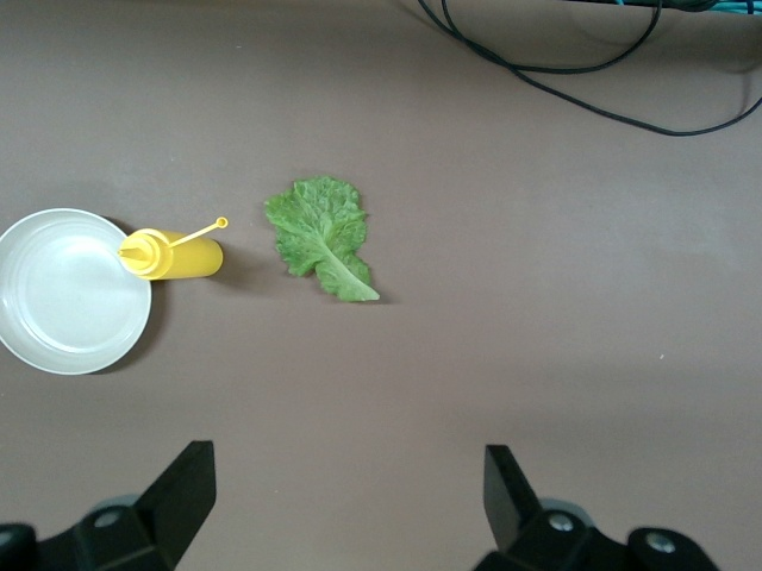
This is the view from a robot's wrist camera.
Prompt: I need to center on the yellow squeeze bottle at (155, 255). Shift left or right?
Response: Left

Prompt: What is the Euclidean distance from the gripper fingertips to the leaf at (316, 217) (centimetres)?
Response: 41.2 cm

Prompt: Along the gripper's forward direction, how far do the fingertips have left to the yellow squeeze bottle at (155, 255) (centimetres)?
Response: 26.0 cm

Prompt: From the hand camera, give the yellow squeeze bottle at (155, 255)'s vertical offset from the gripper centerline. Report lengths in centimetres.
Response: Up 5.9 cm

